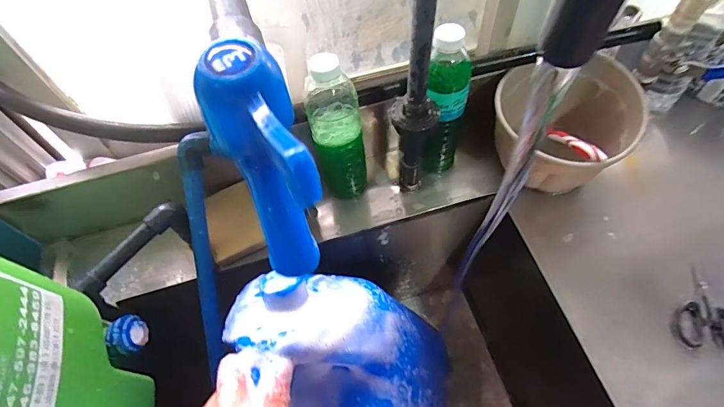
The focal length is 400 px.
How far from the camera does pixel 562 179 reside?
48.5 centimetres

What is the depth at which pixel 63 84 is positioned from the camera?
21.22 inches

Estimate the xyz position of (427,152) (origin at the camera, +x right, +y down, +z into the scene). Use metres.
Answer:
(0.088, -0.069, 0.544)

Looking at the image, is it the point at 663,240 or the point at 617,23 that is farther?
the point at 617,23

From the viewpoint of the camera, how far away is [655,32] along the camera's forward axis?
1.537 feet

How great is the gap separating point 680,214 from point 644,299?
0.140m

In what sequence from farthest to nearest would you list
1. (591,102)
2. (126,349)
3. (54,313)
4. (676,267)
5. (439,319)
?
(439,319), (591,102), (676,267), (126,349), (54,313)

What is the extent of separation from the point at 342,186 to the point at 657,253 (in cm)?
40.0

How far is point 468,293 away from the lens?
81.3 centimetres

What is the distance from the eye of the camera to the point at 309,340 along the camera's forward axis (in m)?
0.316

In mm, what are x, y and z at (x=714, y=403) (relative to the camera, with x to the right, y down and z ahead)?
(357, 203, 408)

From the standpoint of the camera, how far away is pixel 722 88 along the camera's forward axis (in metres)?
0.563

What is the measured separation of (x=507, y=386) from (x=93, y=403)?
646mm

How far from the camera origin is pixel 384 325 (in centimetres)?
35.7

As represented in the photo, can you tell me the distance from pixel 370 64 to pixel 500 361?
22.54 inches

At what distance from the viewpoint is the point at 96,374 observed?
0.342m

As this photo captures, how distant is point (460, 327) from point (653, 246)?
40.0 cm

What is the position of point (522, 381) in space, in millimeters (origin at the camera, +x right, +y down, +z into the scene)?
(278, 309, 699)

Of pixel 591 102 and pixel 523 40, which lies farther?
pixel 523 40

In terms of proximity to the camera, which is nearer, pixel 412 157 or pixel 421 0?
pixel 421 0

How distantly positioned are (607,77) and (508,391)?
54.5cm

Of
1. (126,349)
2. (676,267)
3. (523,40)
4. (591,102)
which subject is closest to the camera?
(126,349)

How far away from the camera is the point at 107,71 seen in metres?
0.586
